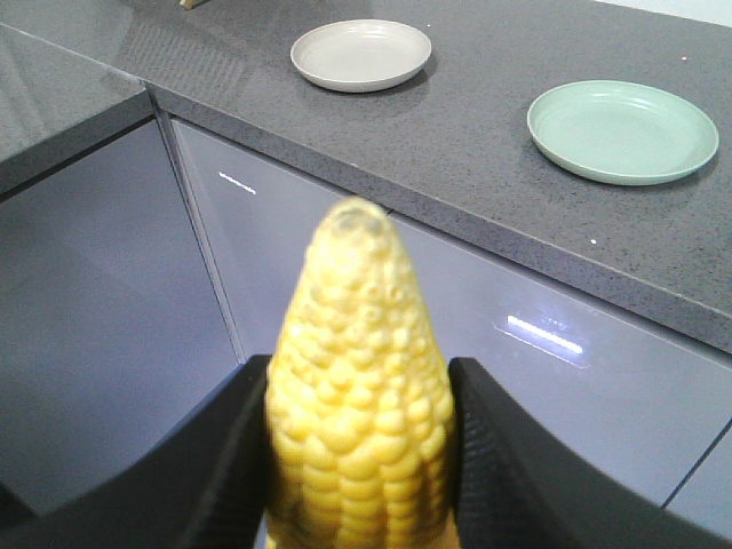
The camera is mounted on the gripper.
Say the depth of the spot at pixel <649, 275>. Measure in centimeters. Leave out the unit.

50.9

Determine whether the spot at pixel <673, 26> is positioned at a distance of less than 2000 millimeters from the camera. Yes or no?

Yes

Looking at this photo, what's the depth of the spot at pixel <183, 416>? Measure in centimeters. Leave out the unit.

124.8

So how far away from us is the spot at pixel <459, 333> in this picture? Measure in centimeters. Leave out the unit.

71.6

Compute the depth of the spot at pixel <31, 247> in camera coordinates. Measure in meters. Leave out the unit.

0.775

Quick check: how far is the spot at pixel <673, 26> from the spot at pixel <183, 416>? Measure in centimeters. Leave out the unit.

118.3

